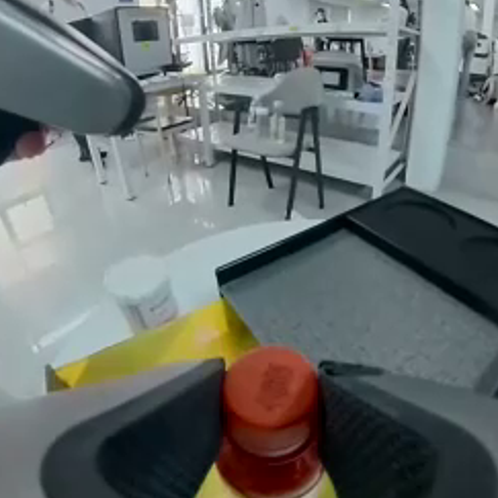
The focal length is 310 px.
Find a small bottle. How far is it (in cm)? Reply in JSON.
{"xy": [273, 437], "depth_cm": 8.1}
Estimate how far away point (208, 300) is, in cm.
33.7
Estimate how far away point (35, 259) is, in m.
1.60
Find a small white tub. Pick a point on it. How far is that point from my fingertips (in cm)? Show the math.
Where the fingertips would meet: pixel (250, 353), depth: about 10.7 cm
Small white tub: pixel (150, 289), depth: about 24.0 cm
Forward = object depth - fingertip depth = 24.0 - 10.7 = 13.3 cm
Right of the fingertips: about -9.1 cm
Down from the fingertips: about 1.4 cm
Straight-line distance = sqrt(forward^2 + right^2 + down^2) = sqrt(13.3^2 + (-9.1)^2 + 1.4^2) = 16.2 cm
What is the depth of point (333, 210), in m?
1.81
